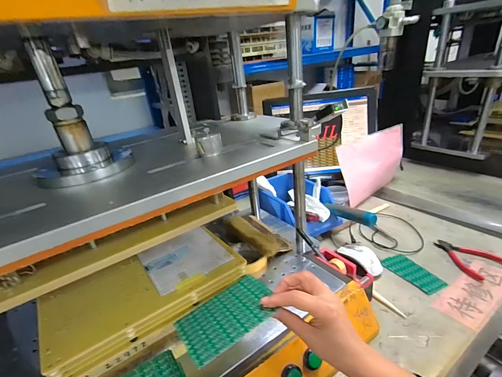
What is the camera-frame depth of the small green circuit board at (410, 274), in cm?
64.5
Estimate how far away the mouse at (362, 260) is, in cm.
67.4
